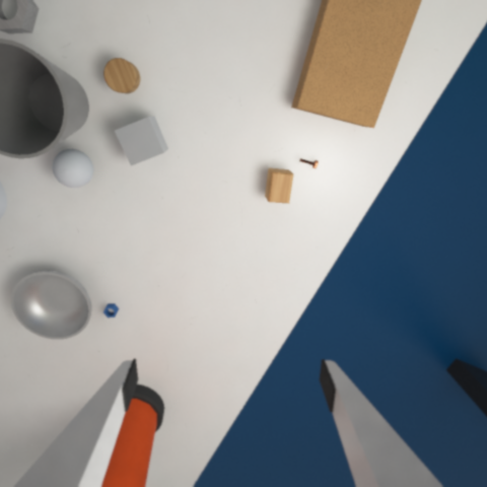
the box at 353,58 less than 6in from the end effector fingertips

No

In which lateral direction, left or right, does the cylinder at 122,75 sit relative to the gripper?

Left

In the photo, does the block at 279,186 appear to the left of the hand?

No

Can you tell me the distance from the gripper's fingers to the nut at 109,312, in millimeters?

361mm

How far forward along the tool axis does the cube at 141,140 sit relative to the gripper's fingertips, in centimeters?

25.3cm

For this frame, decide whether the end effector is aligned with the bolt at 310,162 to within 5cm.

No

